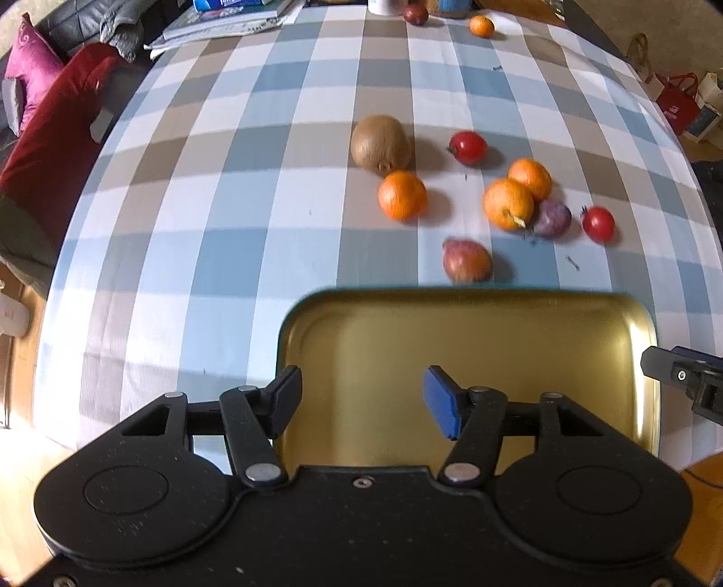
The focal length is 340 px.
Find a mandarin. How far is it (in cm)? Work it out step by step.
Pixel: (402, 194)
Opposite edges: (390, 174), (414, 219)
Size in pixels = √((414 − 390)² + (219 − 174)²) = 51 px
Real size ≈ 4.0 cm
Distance = focal length × real size / size in pixels = 340 × 4.0 / 51 = 26.7 cm
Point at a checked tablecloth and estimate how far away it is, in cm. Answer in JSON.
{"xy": [227, 203], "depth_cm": 28.8}
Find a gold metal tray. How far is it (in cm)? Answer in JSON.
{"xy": [452, 335], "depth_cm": 24.5}
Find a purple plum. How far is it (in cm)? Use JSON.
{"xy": [550, 219], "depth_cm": 24.5}
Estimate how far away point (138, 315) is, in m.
0.257
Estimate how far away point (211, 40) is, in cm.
39.3
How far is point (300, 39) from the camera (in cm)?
37.2
